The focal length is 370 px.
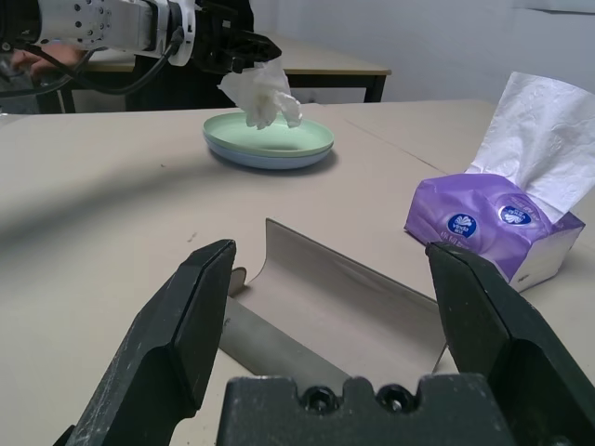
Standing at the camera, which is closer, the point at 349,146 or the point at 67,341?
the point at 67,341

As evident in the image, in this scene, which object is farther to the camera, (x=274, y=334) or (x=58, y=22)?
(x=58, y=22)

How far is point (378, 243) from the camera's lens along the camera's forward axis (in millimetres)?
374

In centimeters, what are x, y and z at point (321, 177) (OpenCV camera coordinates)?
(3.7, -5.9, 49.8)

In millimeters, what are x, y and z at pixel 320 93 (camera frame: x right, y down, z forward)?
(139, -675, 1956)

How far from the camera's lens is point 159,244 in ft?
1.08

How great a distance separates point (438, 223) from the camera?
0.35 m

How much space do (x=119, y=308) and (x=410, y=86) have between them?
187.9 cm

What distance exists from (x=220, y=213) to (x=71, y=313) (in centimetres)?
17.2

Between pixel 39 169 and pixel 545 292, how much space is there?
54.4cm

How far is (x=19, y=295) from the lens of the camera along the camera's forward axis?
0.26 meters

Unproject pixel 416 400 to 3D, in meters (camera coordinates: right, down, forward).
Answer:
(0.021, 0.030, 0.062)

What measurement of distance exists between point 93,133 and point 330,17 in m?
2.08

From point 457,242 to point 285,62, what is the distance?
3.796ft

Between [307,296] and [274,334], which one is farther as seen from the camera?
[307,296]

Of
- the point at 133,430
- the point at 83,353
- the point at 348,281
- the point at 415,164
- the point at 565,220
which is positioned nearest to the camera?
the point at 133,430

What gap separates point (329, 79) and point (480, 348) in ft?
4.47

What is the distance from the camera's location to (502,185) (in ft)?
1.09

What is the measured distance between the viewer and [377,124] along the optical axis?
758 millimetres

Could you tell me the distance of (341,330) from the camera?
269 millimetres

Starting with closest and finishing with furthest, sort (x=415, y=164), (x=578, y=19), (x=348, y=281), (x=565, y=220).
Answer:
(x=348, y=281) < (x=565, y=220) < (x=415, y=164) < (x=578, y=19)

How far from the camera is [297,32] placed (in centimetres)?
251.8

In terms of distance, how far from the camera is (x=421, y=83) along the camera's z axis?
178.6 centimetres
